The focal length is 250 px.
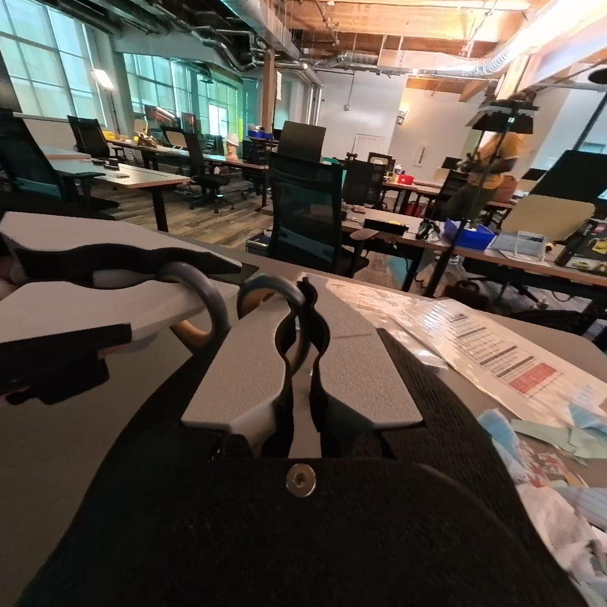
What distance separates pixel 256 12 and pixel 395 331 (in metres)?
5.671

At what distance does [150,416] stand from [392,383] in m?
0.067

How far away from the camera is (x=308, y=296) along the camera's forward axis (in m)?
0.123

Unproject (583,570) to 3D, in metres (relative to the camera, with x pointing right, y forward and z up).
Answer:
(0.211, 0.192, -0.202)

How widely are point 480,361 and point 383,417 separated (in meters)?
0.435

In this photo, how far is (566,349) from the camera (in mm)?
472

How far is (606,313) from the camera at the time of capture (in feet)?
6.040

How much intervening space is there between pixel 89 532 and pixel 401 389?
74mm

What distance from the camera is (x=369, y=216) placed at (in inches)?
77.03

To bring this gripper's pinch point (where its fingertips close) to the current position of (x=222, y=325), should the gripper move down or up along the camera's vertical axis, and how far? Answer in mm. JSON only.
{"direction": "down", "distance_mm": 24}

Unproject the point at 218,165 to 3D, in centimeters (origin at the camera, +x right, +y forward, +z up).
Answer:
(-151.1, 455.0, 246.6)

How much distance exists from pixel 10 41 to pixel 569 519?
8687 mm

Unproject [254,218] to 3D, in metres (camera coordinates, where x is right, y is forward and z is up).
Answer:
(-0.763, 4.002, 1.339)

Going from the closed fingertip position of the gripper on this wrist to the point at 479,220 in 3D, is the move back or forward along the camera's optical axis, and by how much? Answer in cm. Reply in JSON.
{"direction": "forward", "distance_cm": 453.9}

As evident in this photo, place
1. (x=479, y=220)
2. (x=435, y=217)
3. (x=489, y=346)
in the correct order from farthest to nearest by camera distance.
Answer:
(x=479, y=220) → (x=435, y=217) → (x=489, y=346)

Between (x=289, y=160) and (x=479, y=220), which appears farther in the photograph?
(x=479, y=220)

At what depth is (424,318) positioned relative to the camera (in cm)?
49.7

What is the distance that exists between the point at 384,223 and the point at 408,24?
226.79 inches

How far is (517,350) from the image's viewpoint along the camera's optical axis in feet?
1.468

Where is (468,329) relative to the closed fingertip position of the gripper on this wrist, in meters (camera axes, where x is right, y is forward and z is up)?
(0.313, 0.330, -0.062)

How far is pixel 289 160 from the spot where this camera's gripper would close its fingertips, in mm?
1195

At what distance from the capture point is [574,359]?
1.474ft

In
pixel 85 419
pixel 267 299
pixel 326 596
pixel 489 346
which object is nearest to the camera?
pixel 326 596

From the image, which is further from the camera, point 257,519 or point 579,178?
point 579,178

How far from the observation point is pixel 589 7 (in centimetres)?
276.1

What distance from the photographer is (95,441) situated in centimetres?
23.6

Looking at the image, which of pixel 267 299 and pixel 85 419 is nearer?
pixel 267 299
